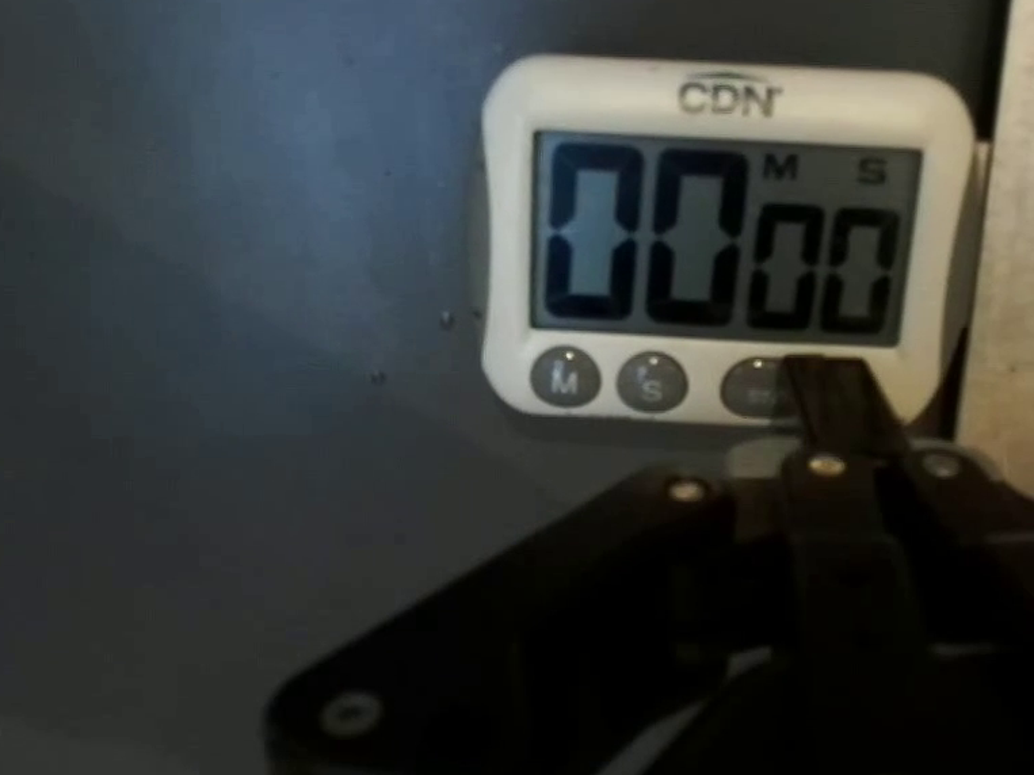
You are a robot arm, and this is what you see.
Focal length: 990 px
Q1. Could you tell me whether the white CDN digital timer would fit into a gap 9.8 centimetres wide? Format: JSON
A1. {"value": true}

Q2. What's the distance to the wider grey button at (756, 400) from the camera position (cm)? Format: JSON
A2. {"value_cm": 17.1}

Q3. Based on this photo, what's the distance between the white CDN digital timer at (725, 197) and the oval grey button at (653, 380) (cm)? Format: JSON
A3. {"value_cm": 3.4}

